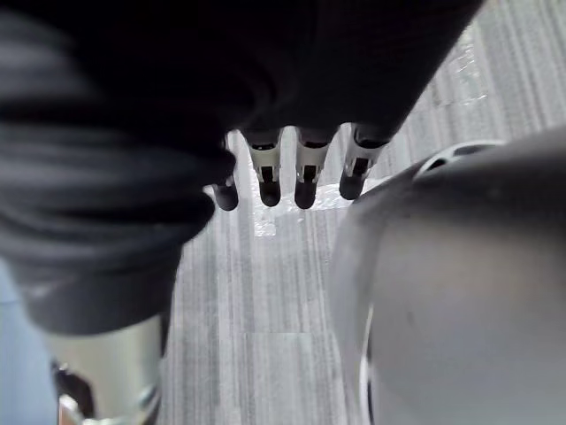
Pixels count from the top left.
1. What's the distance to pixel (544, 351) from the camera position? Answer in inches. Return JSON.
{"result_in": 2.9}
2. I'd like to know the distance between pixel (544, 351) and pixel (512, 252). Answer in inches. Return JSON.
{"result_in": 1.1}
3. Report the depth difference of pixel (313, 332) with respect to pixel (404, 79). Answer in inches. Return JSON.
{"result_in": 21.2}
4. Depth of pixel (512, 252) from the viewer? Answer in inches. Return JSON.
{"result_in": 3.4}
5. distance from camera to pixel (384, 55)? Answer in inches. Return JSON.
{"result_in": 2.8}
